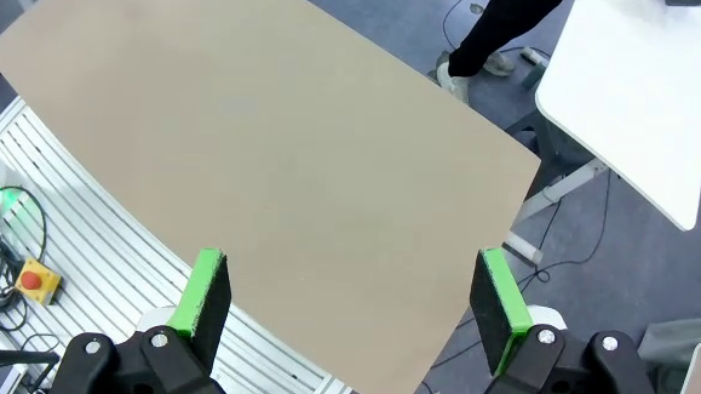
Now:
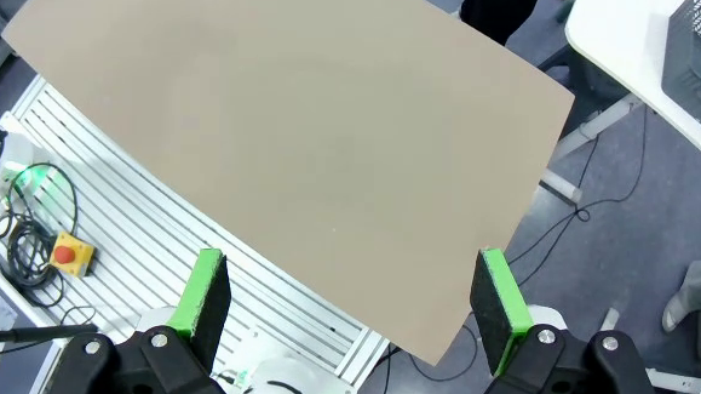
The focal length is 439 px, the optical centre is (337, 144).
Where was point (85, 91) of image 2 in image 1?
[65, 120]
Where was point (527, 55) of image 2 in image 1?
[494, 119]
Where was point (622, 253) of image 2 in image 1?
[581, 314]
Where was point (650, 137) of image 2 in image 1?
[613, 201]
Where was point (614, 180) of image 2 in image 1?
[575, 242]
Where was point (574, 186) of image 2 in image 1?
[535, 247]
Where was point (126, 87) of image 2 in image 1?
[106, 121]
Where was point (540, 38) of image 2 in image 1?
[507, 103]
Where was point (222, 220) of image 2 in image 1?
[192, 261]
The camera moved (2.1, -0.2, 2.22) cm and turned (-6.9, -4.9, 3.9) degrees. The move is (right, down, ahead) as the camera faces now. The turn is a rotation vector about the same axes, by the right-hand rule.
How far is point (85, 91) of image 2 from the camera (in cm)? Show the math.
Match in image 1: (65, 120)
Lens distortion: too large to triangulate
Depth ≈ 78.8 cm
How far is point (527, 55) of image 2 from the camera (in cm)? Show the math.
Match in image 1: (494, 119)
Lens distortion: too large to triangulate
Depth ≈ 188.1 cm
